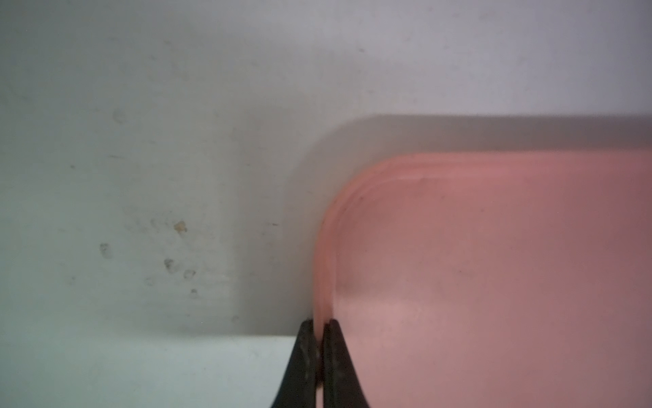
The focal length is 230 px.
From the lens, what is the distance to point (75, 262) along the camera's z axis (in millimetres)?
81

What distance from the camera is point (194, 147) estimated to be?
0.244 feet

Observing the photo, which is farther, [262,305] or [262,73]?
[262,305]

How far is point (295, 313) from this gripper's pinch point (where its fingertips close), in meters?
0.013

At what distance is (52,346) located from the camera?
0.087m

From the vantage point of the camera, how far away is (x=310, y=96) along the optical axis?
2.85 inches

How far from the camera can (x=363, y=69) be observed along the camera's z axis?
7.1 cm

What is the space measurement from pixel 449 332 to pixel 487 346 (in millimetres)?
19

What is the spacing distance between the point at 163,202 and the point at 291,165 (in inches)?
1.78

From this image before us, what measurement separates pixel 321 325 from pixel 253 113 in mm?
79

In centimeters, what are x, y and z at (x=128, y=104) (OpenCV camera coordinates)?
(-6.0, -2.8, 7.0)

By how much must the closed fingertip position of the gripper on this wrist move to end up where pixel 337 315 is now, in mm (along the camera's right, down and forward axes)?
(6, -6, 0)

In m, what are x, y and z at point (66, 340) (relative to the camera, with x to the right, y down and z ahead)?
(-0.098, 0.050, 0.087)

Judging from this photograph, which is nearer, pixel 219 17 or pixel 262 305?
pixel 219 17

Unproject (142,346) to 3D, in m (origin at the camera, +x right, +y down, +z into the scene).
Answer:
(-0.072, 0.055, 0.092)

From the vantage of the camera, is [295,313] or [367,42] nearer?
[367,42]

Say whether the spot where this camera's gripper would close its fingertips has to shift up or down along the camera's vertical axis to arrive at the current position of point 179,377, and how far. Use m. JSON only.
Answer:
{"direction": "down", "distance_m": 0.020}

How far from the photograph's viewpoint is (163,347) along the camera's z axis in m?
0.093

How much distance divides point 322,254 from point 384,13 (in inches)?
2.99

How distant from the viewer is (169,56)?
2.68 inches

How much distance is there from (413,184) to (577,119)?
0.197 feet

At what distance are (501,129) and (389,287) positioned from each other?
6.8 cm

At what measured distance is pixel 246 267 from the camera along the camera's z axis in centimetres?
8.8

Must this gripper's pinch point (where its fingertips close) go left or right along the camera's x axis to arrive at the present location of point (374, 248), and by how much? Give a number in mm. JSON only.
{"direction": "right", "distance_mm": 20}

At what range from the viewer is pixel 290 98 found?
2.85 inches
